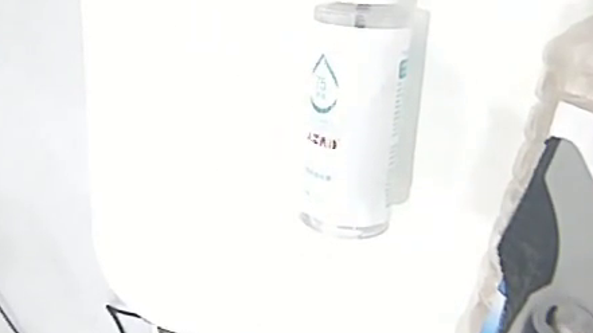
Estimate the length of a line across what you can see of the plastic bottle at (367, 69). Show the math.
Real size ~ 3.7 cm
Endpoints: (311, 64), (406, 73)
Size in pixels = sqrt((406 - 311)**2 + (73 - 64)**2) = 95 px
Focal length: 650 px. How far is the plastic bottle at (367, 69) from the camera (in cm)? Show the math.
Distance = focal length * real size / size in pixels = 650 * 3.7 / 95 = 25.3 cm
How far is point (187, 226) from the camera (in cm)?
34.8
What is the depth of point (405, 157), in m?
0.275
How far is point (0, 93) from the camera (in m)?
1.253
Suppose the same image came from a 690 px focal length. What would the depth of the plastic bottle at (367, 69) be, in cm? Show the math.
Distance = focal length * real size / size in pixels = 690 * 3.7 / 95 = 26.9 cm
